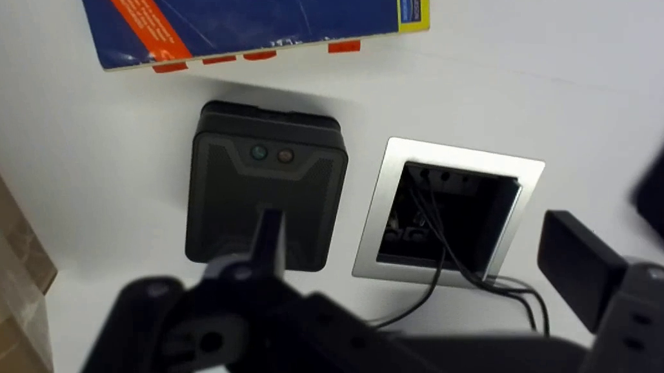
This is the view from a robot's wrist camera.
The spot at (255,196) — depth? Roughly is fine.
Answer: 36 cm
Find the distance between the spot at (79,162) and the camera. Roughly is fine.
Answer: 41 cm
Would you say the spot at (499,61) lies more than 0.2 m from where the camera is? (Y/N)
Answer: Y
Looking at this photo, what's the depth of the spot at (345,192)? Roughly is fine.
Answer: 46 cm
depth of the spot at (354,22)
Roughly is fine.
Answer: 34 cm
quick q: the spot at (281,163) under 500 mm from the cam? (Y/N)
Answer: Y
